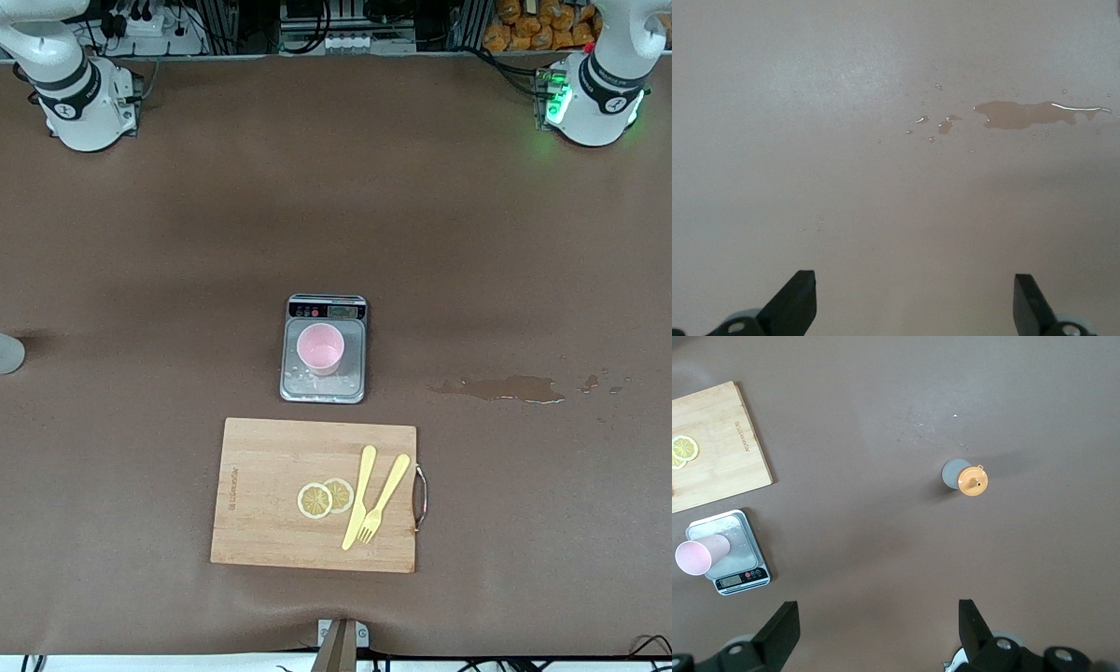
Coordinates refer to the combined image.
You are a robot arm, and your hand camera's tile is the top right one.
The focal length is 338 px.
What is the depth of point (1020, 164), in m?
0.618
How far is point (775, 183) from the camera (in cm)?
63.7
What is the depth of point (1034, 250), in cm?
65.1
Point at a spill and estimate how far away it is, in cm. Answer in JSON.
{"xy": [1038, 111], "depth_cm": 59.8}
